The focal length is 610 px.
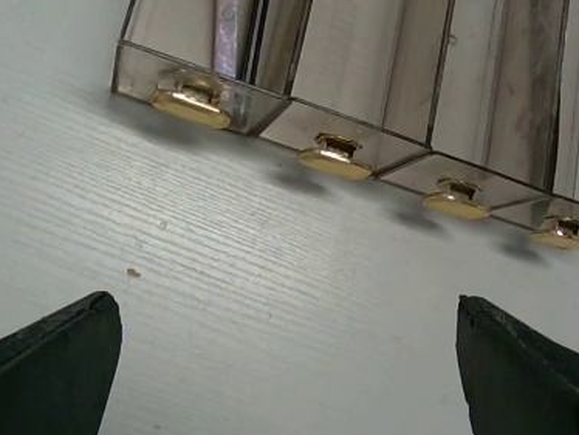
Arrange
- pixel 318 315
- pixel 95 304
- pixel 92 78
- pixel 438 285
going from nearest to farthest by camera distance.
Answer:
pixel 95 304 → pixel 92 78 → pixel 318 315 → pixel 438 285

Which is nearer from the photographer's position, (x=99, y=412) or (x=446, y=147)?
(x=99, y=412)

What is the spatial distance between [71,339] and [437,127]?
0.32 meters

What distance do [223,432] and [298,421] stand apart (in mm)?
42

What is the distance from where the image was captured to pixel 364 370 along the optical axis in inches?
13.73

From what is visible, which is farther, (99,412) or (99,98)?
(99,98)

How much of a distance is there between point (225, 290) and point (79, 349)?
8.06 inches

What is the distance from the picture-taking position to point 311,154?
31.5 cm

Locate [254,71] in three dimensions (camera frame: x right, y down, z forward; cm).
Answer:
(-1.9, -7.9, 33.6)

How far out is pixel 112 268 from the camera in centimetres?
31.1

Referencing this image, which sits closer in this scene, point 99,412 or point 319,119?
point 99,412

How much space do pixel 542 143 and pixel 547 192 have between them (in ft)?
0.13

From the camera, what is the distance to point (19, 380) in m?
0.10

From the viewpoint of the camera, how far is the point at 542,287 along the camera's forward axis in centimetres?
40.1

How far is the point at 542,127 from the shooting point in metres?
0.35

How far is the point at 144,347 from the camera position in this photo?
12.21 inches

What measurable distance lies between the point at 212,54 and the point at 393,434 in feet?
0.79

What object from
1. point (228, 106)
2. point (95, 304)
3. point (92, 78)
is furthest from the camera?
point (92, 78)

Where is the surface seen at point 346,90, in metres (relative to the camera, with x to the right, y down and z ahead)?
(0.035, -0.077, 0.372)

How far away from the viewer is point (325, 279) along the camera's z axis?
1.147ft

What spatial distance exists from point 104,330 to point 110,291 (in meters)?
0.18

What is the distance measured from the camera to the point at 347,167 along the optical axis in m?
0.32

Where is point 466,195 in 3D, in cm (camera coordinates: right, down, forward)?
(10.1, -1.2, 34.2)
